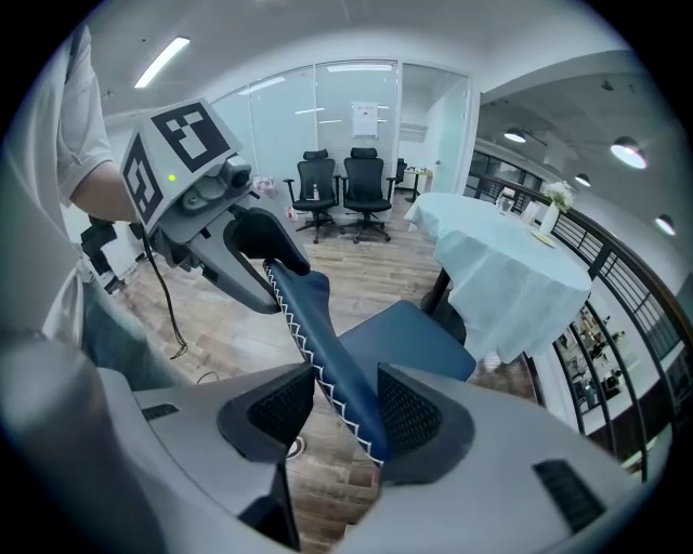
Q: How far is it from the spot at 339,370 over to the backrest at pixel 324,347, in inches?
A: Approximately 0.7 inches.
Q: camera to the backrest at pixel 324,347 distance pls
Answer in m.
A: 0.106 metres from the camera.
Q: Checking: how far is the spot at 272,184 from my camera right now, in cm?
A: Estimated at 199.8 centimetres.
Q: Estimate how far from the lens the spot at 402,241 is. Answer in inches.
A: It's 77.9 inches away.
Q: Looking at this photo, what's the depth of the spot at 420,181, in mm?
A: Roughly 3548 millimetres.
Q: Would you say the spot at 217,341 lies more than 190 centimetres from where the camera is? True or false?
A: false
